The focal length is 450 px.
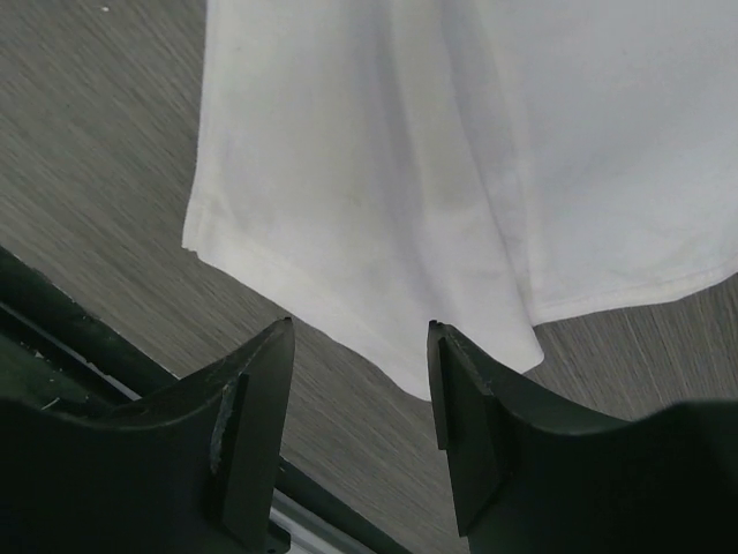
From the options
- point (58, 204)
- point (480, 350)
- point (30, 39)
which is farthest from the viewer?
point (58, 204)

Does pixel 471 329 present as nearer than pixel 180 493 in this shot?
No

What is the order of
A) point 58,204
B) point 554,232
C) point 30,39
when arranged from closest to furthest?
point 30,39, point 58,204, point 554,232

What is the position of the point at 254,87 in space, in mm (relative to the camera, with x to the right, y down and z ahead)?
(-43, -70, 166)

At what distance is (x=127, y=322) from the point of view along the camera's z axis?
22.2 centimetres

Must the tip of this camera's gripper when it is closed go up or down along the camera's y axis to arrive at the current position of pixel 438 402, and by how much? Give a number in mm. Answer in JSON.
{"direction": "down", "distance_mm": 21}

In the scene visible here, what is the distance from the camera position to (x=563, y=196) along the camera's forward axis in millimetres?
201

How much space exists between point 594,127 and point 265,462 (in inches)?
6.90

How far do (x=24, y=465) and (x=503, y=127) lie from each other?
0.183 metres

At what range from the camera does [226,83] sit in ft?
0.540

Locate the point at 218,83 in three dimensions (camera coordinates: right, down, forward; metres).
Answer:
(-0.056, -0.071, 0.164)

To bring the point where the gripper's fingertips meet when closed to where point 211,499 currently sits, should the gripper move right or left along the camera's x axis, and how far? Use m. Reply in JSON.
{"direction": "left", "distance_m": 0.023}

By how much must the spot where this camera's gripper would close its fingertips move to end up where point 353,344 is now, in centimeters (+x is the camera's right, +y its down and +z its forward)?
(-0.6, 1.8, 9.0)

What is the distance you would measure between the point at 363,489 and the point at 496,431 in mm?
274

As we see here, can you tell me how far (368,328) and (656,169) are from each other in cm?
15.1

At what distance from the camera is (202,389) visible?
0.086 metres

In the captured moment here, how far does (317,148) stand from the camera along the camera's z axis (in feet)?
0.591

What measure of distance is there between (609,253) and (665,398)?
0.435ft

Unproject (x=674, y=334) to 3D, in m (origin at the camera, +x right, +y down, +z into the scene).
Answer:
(0.173, 0.033, 0.255)

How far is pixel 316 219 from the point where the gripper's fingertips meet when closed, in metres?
0.067

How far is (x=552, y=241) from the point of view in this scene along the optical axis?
0.214 meters

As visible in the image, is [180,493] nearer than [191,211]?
Yes

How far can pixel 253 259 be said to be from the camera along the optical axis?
20.6 centimetres

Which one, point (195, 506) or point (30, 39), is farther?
point (30, 39)

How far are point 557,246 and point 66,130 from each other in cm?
21.4

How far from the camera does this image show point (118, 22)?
152 millimetres

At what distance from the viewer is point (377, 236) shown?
0.203 metres
